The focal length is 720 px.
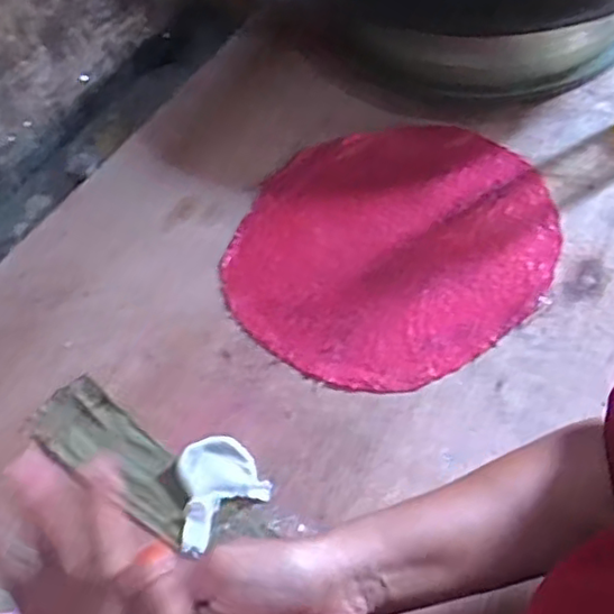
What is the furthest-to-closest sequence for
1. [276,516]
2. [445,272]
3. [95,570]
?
[445,272] > [276,516] > [95,570]

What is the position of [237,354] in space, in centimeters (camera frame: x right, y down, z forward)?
(-6.6, 4.5, 69.0)

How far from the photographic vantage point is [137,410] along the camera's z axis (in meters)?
0.665

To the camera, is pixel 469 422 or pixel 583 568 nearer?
pixel 583 568

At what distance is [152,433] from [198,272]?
189 mm

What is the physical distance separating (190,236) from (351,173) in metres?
0.196

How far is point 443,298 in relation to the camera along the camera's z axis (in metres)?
0.696

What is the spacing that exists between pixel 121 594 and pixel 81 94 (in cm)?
83.6

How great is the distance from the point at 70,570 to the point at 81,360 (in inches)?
14.12

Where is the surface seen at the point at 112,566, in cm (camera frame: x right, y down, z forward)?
(-9.7, 13.0, 36.8)

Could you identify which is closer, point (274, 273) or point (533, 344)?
point (533, 344)

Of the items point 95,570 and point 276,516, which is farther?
point 276,516

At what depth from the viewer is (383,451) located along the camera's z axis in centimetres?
60.8

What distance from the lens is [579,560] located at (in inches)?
19.85

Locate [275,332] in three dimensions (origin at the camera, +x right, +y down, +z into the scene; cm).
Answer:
(-3.0, 2.5, 69.5)

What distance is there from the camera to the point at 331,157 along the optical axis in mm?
842

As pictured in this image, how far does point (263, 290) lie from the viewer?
731 millimetres

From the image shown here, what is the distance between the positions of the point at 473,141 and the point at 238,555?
58.3 cm

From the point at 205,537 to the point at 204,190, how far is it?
40.8 centimetres

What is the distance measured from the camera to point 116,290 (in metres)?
0.761

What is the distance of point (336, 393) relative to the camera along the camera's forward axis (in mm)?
650

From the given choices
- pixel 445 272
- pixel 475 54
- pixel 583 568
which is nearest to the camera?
pixel 583 568

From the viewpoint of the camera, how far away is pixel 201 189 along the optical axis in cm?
83.8
